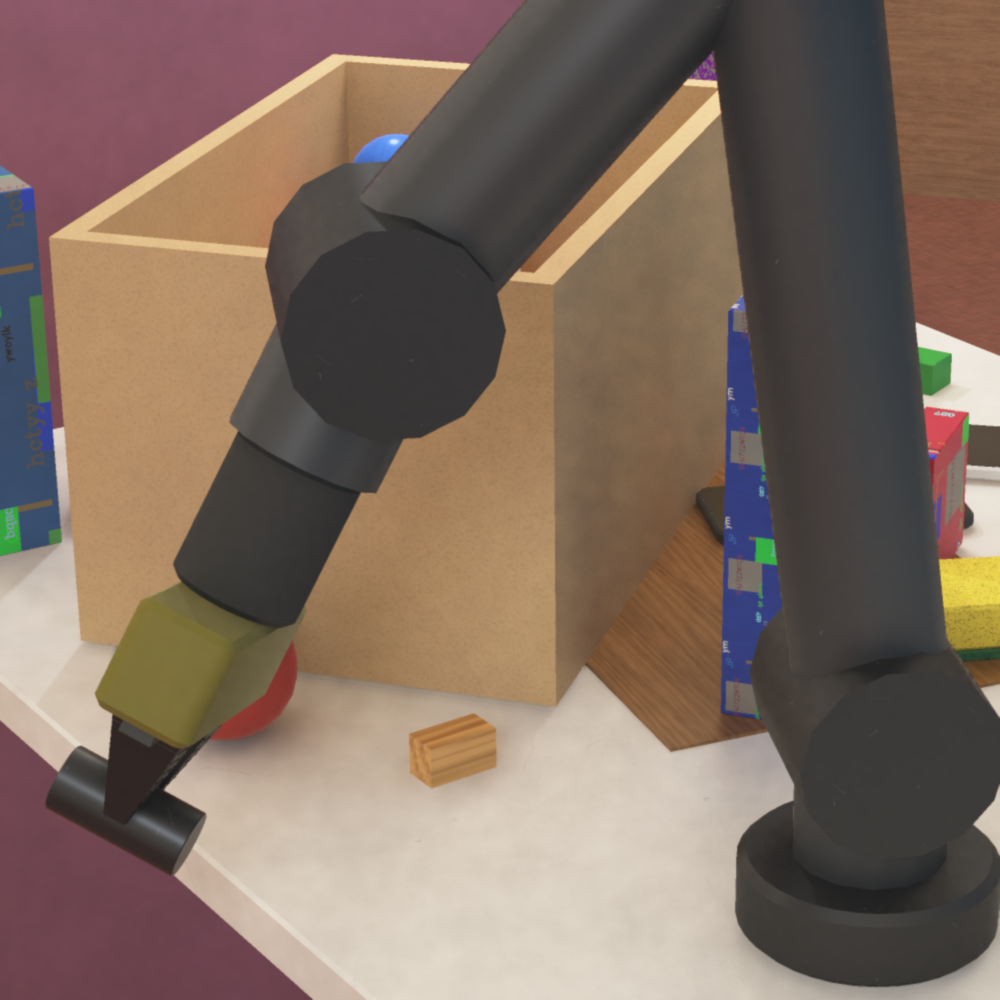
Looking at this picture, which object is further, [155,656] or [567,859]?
[567,859]

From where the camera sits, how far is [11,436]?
1568mm

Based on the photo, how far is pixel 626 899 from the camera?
4.071ft

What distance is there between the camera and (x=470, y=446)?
1367 mm

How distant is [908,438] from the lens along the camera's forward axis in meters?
1.108

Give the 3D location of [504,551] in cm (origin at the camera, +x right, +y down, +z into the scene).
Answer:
(0.2, 2.5, 138.3)

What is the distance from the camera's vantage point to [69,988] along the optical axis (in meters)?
2.246

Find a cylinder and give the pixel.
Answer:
(147, 829)

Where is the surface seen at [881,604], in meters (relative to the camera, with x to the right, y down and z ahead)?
(0.151, 0.041, 1.127)

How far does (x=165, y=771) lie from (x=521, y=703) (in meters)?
0.333

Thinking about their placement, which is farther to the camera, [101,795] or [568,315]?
[568,315]

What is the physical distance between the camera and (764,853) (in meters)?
1.207

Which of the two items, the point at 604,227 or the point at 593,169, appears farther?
the point at 604,227

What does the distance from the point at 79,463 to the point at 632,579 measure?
302mm

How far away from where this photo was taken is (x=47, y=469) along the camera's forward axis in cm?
158.6

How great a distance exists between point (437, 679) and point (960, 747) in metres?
0.355

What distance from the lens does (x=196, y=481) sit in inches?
56.08

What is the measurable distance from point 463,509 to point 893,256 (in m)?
0.359
